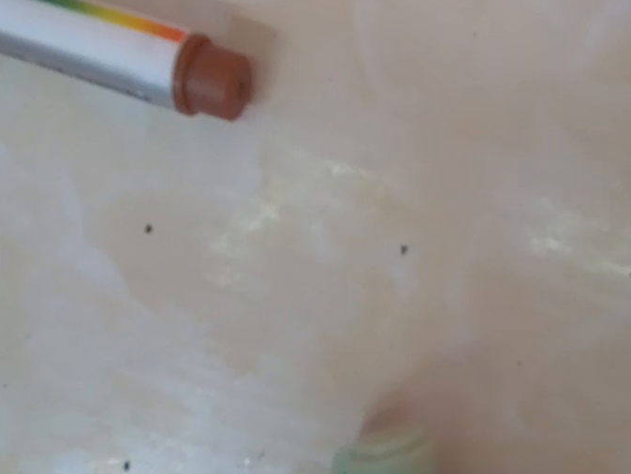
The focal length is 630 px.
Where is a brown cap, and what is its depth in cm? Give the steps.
Pixel: (211, 84)
Edges: (174, 71), (252, 82)
Size in pixels = sqrt((252 - 174)^2 + (82 - 71)^2) = 79 px
Real size ≈ 1.0 cm
Distance from the camera = focal length * real size / size in pixels = 630 * 1.0 / 79 = 8.0 cm
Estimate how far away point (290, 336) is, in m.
0.10
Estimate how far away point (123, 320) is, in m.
0.10
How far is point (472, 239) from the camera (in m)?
0.09
